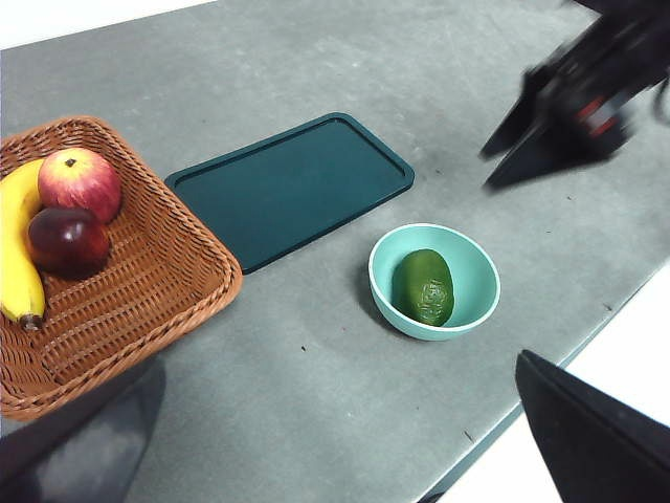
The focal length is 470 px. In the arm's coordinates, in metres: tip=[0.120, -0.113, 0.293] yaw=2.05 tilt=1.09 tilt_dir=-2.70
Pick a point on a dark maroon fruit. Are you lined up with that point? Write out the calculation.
Dark maroon fruit: pixel (69, 240)
Going straight down, the gripper lands: below the picture
Offset right in the picture ≈ -0.217 m
Offset up in the picture ≈ 0.215 m
Picture right, in the arm's axes = (cos(yaw), sin(yaw)) = (cos(2.05), sin(2.05)) = (-0.461, 0.887)
Picture up, in the arm's axes = (-sin(yaw), cos(yaw)) = (-0.887, -0.461)
Move = offset right × picture right + offset up × picture up = -0.217 × (-0.461, 0.887) + 0.215 × (-0.887, -0.461) = (-0.091, -0.292) m
New position = tip + move = (0.120, -0.113) + (-0.091, -0.292) = (0.029, -0.405) m
Length of the move = √((-0.091)² + (-0.292)²) = 0.306 m
Lined up (within 0.02 m)? 0.306 ≥ 0.02, so no
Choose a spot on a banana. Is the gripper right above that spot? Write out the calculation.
Banana: pixel (16, 252)
Going straight down, the gripper lands: below the picture
Offset right in the picture ≈ -0.263 m
Offset up in the picture ≈ 0.211 m
Picture right, in the arm's axes = (cos(yaw), sin(yaw)) = (cos(2.05), sin(2.05)) = (-0.461, 0.887)
Picture up, in the arm's axes = (-sin(yaw), cos(yaw)) = (-0.887, -0.461)
Move = offset right × picture right + offset up × picture up = -0.263 × (-0.461, 0.887) + 0.211 × (-0.887, -0.461) = (-0.066, -0.331) m
New position = tip + move = (0.120, -0.113) + (-0.066, -0.331) = (0.054, -0.444) m
Length of the move = √((-0.066)² + (-0.331)²) = 0.338 m
Lined up (within 0.02 m)? 0.338 ≥ 0.02, so no
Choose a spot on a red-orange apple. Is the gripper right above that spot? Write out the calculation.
Red-orange apple: pixel (77, 183)
Going straight down, the gripper lands: below the picture
Offset right in the picture ≈ -0.226 m
Offset up in the picture ≈ 0.273 m
Picture right, in the arm's axes = (cos(yaw), sin(yaw)) = (cos(2.05), sin(2.05)) = (-0.461, 0.887)
Picture up, in the arm's axes = (-sin(yaw), cos(yaw)) = (-0.887, -0.461)
Move = offset right × picture right + offset up × picture up = -0.226 × (-0.461, 0.887) + 0.273 × (-0.887, -0.461) = (-0.138, -0.326) m
New position = tip + move = (0.120, -0.113) + (-0.138, -0.326) = (-0.018, -0.439) m
Length of the move = √((-0.138)² + (-0.326)²) = 0.354 m
Lined up (within 0.02 m)? 0.354 ≥ 0.02, so no
